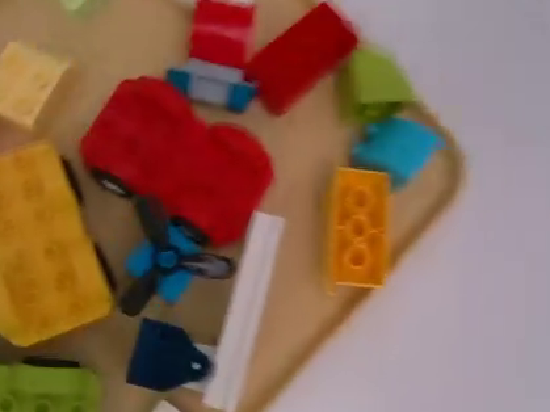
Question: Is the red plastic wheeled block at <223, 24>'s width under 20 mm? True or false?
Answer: false

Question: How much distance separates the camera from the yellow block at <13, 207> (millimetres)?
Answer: about 251 mm

